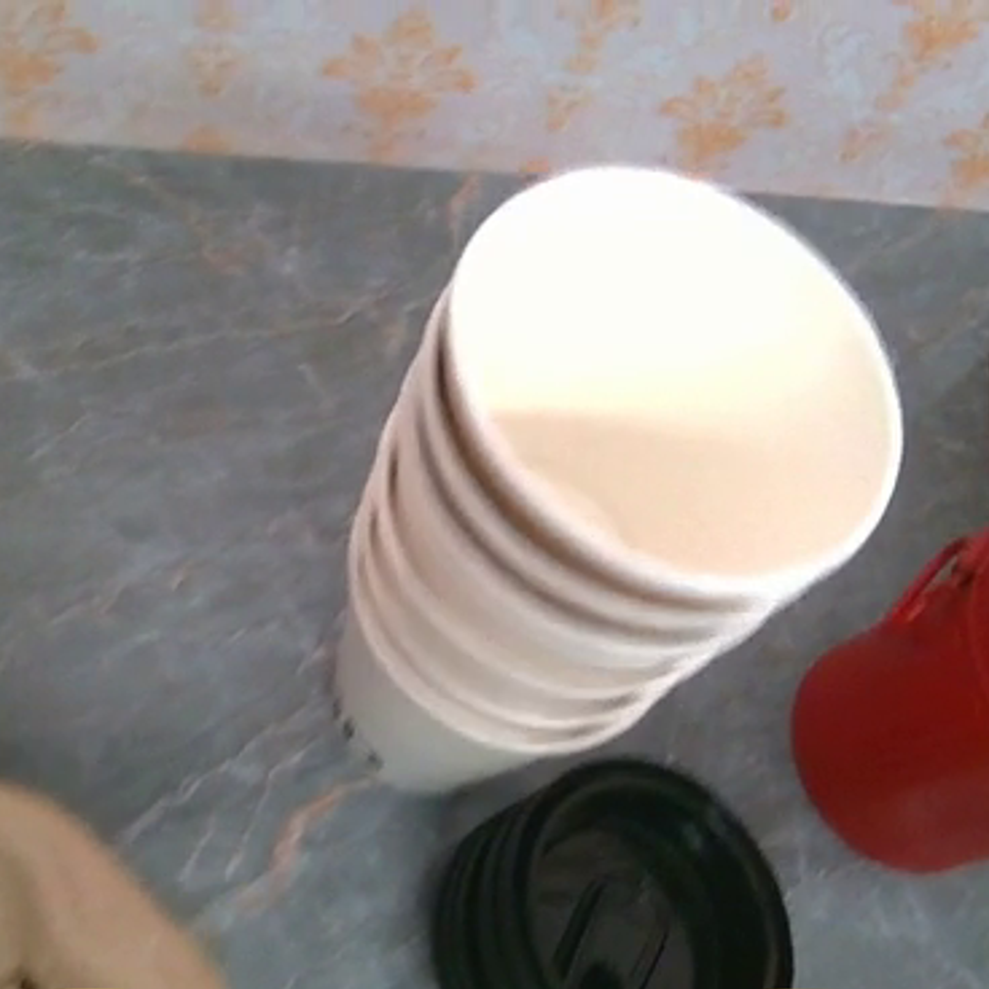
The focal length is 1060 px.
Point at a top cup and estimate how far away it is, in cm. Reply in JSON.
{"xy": [675, 401], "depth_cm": 21.5}
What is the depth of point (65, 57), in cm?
38.3
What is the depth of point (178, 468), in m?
0.370
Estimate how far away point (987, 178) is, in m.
0.504
